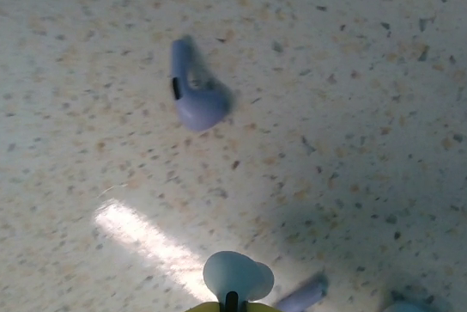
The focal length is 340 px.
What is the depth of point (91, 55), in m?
0.132
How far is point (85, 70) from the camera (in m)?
0.134
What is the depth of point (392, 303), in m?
0.110
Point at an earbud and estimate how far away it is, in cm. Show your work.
Position in the image: (202, 108)
Edge pixels: (172, 64), (215, 123)
Apparent size = sqrt((215 - 172)^2 + (123 - 64)^2) = 73 px
Actual size ≈ 2.5 cm
Depth = focal length * actual size / apparent size = 340 * 2.5 / 73 = 11.6 cm
